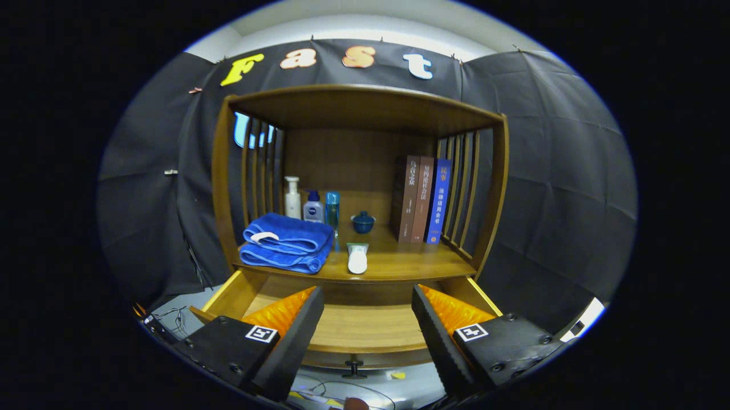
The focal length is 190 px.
### Compute the depth of the white-capped tube at (357,258) in camera coordinates. Use a full sentence.
Looking through the camera, the white-capped tube at (357,258) is about 341mm away.

### The folded plush blue towel at (288,242) to pixel (409,280), how far? Use a full sentence.
Measured in 3D, the distance from the folded plush blue towel at (288,242) to pixel (409,280) is 247mm.

### Give me the range from the camera to the folded plush blue towel at (288,242). Use a full sentence.
The camera is separated from the folded plush blue towel at (288,242) by 337mm.

### Now determine: pixel (479,157) or the smooth wooden drawer at (365,330), which is farther from the camera? Use a full sentence.
Measured from the camera, the farther of pixel (479,157) and the smooth wooden drawer at (365,330) is pixel (479,157).

### How far is it from the white-capped tube at (357,258) over to the smooth wooden drawer at (365,330)? Use a full sentence.
The white-capped tube at (357,258) and the smooth wooden drawer at (365,330) sit about 173mm from each other.

### What's the length of the vector from pixel (319,332) to pixel (479,157)? Use a full sentence.
The actual distance between pixel (319,332) and pixel (479,157) is close to 1060mm.

